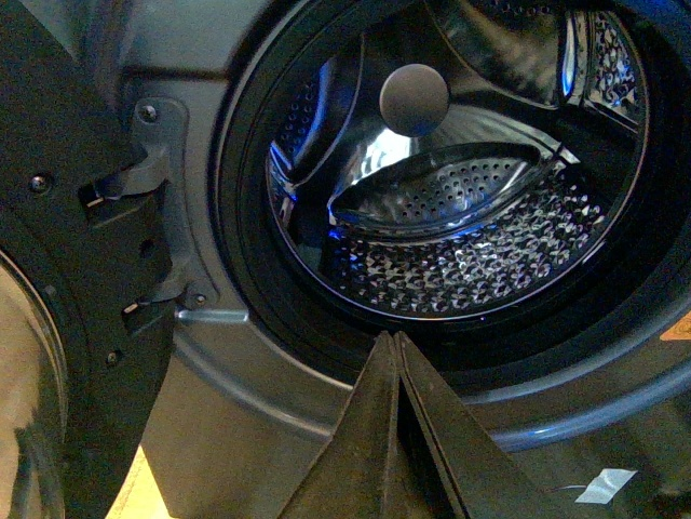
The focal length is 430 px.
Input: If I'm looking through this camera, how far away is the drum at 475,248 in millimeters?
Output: Around 734 millimeters.
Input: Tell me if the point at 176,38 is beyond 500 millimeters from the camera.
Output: No.
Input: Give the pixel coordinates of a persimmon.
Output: I can't spot any persimmon.
